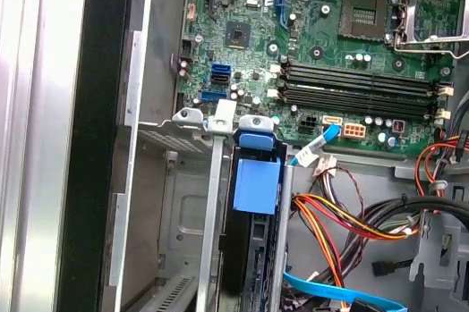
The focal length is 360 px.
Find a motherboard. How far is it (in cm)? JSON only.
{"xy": [302, 53], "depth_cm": 31.5}
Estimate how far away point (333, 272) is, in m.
0.261
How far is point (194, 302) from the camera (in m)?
0.261
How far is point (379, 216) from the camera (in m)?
0.285
